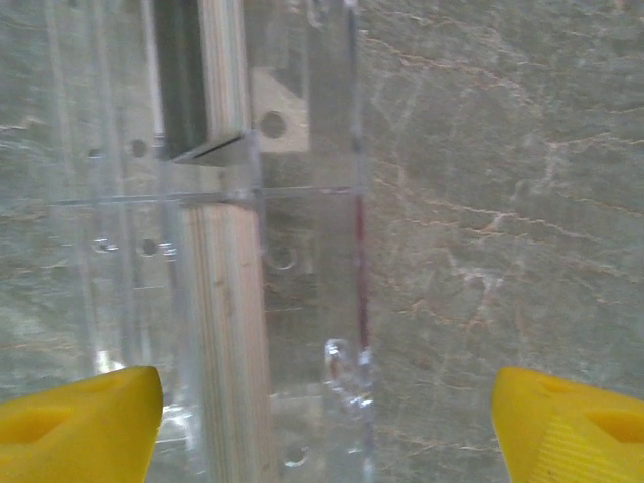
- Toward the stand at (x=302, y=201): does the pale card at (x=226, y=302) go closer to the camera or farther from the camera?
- Farther.
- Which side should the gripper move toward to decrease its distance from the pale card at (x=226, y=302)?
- Left.
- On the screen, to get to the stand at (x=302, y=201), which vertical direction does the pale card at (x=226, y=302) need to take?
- Up.
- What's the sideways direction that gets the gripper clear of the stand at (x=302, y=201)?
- Right.
